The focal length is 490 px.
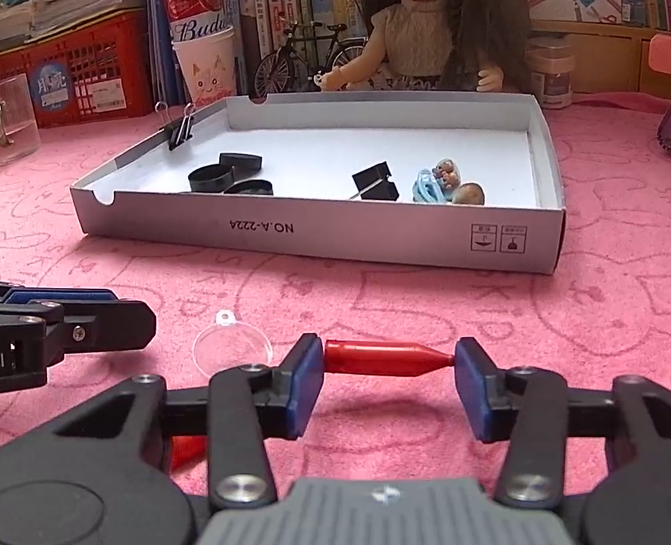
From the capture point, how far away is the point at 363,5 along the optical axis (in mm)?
486

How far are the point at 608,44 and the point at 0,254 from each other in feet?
2.05

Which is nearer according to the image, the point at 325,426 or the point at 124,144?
the point at 325,426

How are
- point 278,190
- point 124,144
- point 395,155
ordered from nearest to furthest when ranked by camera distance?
point 278,190 → point 395,155 → point 124,144

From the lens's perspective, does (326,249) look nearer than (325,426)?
No

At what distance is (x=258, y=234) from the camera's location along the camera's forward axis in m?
0.26

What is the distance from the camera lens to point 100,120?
65.3cm

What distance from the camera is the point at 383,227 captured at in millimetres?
239

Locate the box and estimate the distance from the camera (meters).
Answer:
(321, 240), 0.254 meters

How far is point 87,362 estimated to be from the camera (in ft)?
0.68

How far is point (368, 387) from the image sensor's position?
18.4 centimetres

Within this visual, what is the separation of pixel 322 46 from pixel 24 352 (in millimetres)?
555

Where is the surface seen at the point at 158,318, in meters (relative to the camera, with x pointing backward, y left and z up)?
(-0.230, 0.086, -0.023)

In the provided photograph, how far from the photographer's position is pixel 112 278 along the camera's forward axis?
0.873ft

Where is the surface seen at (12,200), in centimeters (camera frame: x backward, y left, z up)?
(-40.3, 31.6, 6.1)

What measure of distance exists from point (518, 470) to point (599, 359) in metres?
0.14

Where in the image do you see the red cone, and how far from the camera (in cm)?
[387,357], 14.4 cm

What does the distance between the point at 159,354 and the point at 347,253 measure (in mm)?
107

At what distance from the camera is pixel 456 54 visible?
433mm
